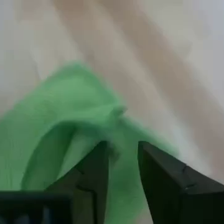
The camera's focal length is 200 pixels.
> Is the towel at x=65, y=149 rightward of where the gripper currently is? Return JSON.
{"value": false}
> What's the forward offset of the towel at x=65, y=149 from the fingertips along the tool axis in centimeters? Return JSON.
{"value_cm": 3.8}
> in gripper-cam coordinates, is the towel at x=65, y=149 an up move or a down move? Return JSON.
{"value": "down"}
